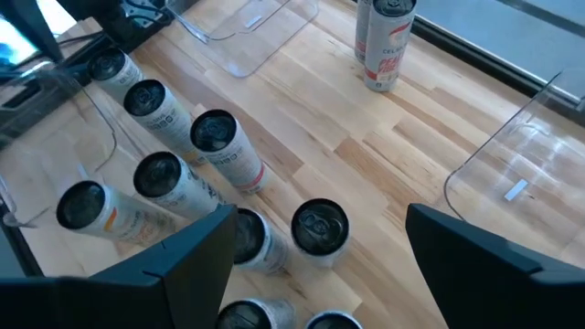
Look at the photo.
Q1. how much further forward from the jaw tips to the white can @ [98, 211]
No need to be exact.
A1. 0.18 meters

Q2. Sideways adjustment for the soda can @ [153, 108]? No need to be exact.
A2. 0.19 meters left

Q3. How far does the hand need to go straight ahead to be even with the soda can @ [153, 108]? No need to be exact.
A3. 0.26 meters

Q4. Which way, and how far, should the hand shift sideways to be centered on the white can @ [98, 211]? No need to be exact.
A4. 0.22 meters left

